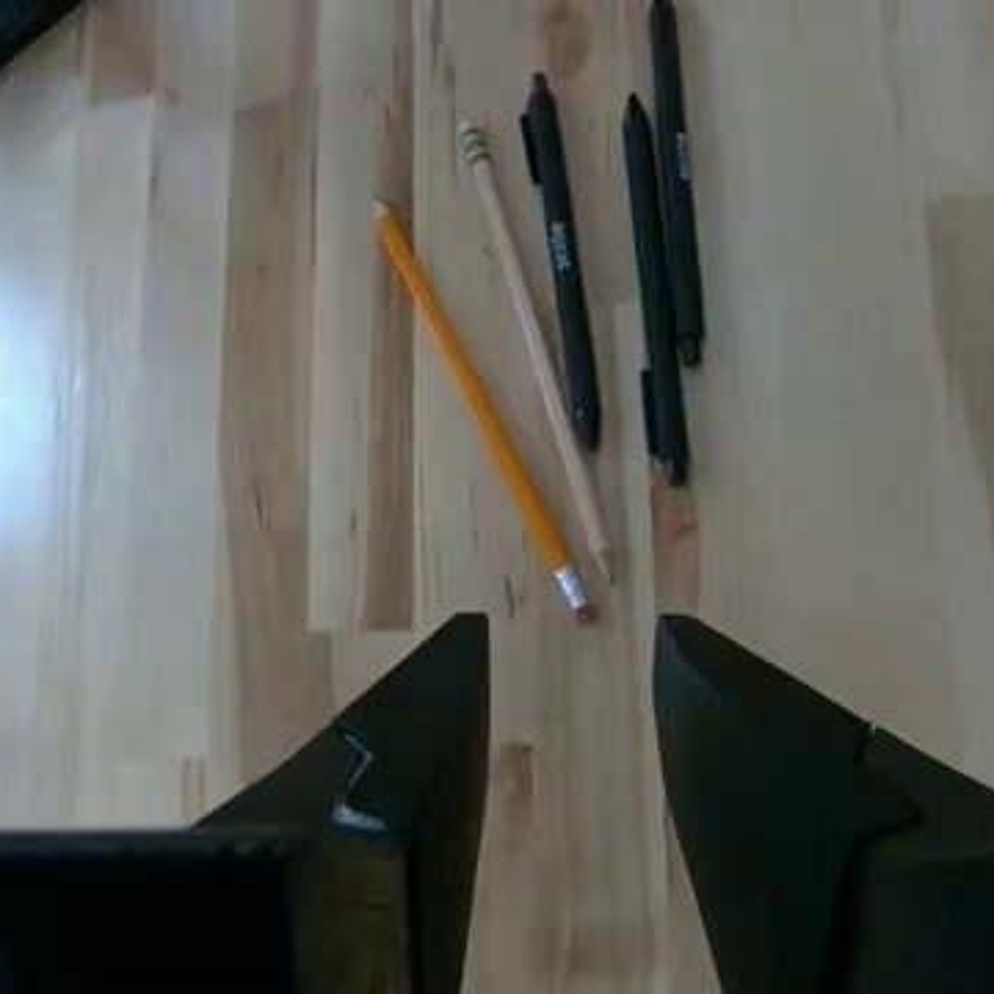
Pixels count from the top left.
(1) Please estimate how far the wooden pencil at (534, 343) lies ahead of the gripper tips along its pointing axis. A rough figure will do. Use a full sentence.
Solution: Looking down the gripper's axis, the fingertips are behind the wooden pencil at (534, 343) by 0.23 metres.
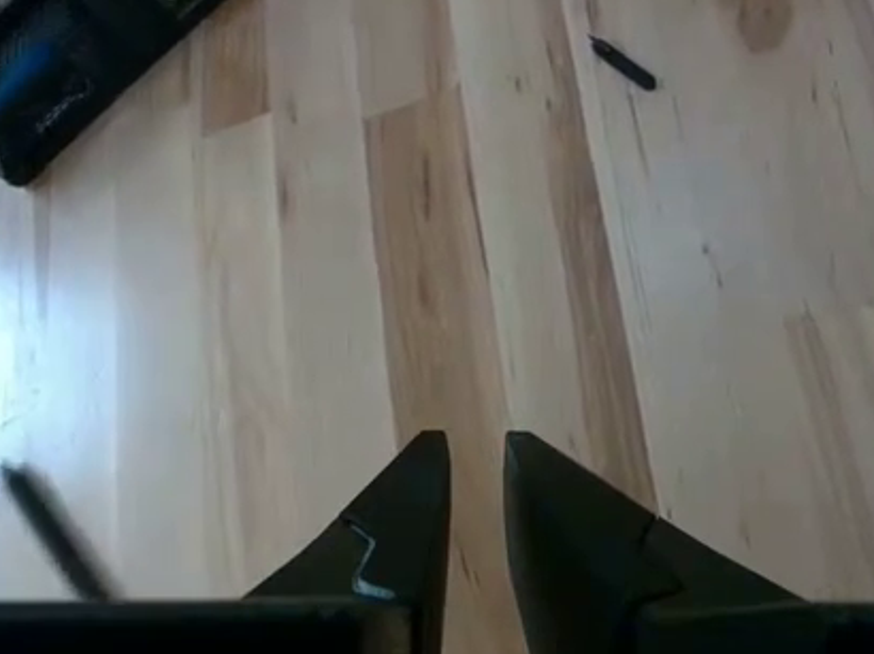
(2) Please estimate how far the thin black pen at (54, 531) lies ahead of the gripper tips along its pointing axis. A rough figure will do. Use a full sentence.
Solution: Looking down the gripper's axis, the fingertips are behind the thin black pen at (54, 531) by 0.16 metres.
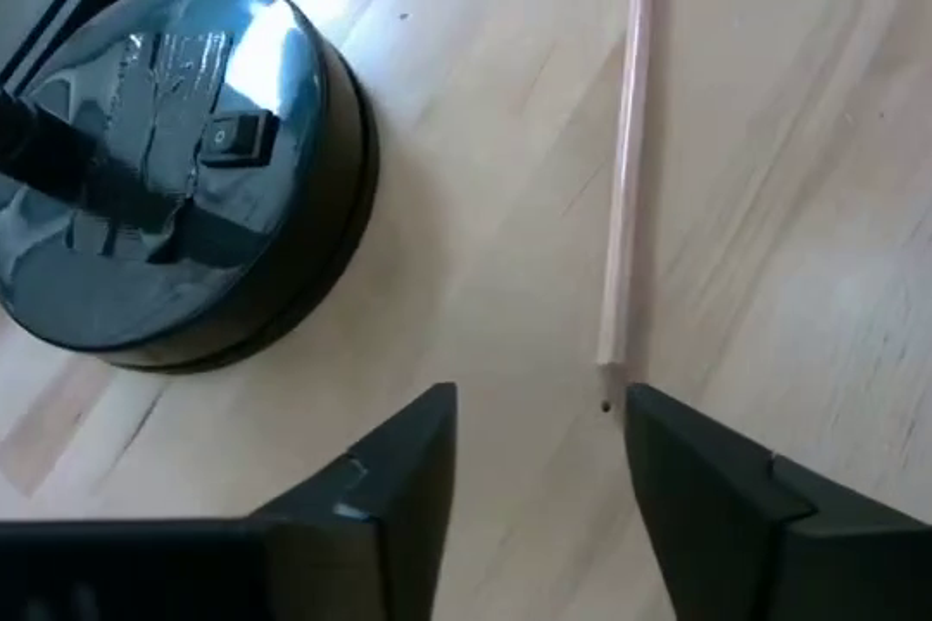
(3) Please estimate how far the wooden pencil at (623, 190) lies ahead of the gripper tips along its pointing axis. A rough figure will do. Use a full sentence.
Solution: Looking down the gripper's axis, the fingertips are behind the wooden pencil at (623, 190) by 0.05 metres.
